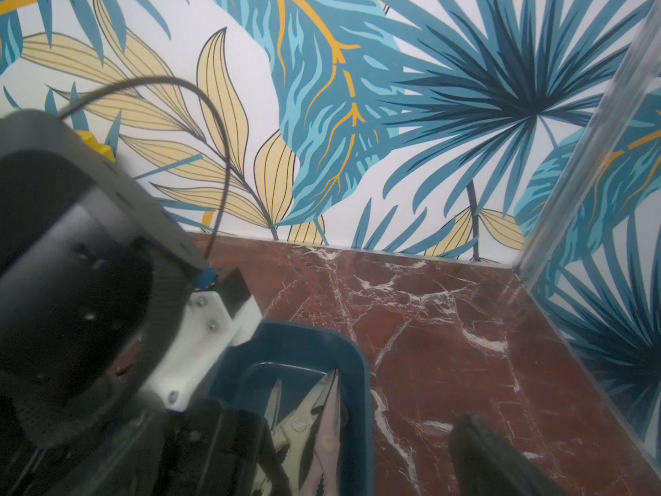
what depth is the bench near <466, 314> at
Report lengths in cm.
53.9cm

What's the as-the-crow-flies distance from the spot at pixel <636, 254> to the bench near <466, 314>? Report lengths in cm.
24.3cm

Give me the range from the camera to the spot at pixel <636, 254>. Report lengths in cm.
49.2cm

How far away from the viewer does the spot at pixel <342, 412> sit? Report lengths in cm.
35.9cm

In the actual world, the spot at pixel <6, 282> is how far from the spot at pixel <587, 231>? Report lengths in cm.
73.3cm

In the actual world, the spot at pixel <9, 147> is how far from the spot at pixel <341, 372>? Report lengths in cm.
37.0cm

